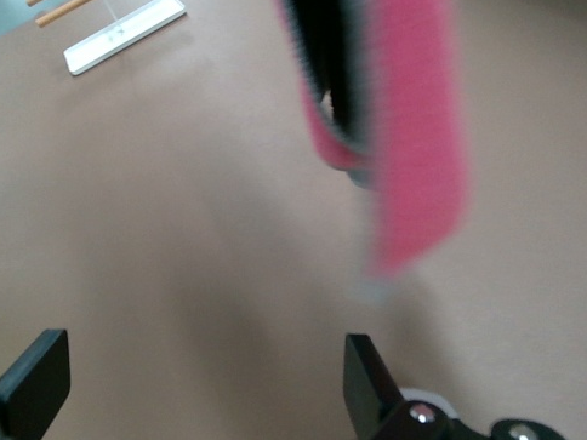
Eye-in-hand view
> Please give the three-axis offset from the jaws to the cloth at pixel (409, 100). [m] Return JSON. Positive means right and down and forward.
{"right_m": 0.068, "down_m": -0.085, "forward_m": 0.005}
